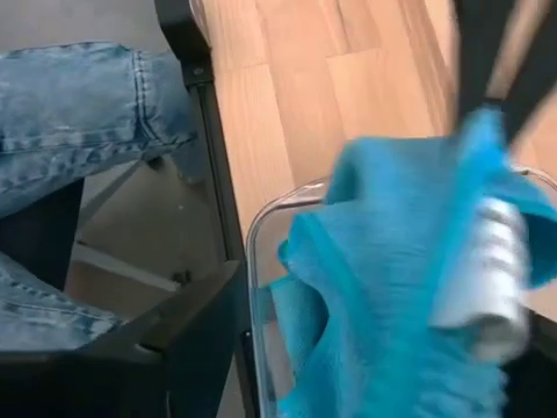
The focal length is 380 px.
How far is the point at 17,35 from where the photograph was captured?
1173 millimetres

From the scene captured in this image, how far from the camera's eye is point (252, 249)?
275 millimetres

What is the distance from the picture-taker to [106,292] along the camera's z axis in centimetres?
103.2

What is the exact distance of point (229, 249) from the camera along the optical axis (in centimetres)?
27.8

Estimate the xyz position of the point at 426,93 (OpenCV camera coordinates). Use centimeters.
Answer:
(11.8, -9.2, 29.2)

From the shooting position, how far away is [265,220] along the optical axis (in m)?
0.279

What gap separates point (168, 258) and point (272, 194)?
79.4 cm

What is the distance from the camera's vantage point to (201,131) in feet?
0.963

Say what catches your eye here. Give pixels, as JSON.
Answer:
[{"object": "clear basket", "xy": [274, 221]}]

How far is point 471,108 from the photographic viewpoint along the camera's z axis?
0.090 metres

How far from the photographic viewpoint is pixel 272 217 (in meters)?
0.279

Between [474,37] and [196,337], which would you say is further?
[474,37]

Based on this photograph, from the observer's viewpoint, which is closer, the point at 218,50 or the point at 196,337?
the point at 196,337

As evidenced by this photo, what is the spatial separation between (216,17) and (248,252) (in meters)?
0.195

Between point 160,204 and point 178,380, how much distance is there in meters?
1.022

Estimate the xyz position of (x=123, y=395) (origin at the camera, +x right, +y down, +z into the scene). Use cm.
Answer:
(-1.8, 2.2, 4.6)

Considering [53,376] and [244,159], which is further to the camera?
[244,159]

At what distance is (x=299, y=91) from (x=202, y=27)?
86 mm
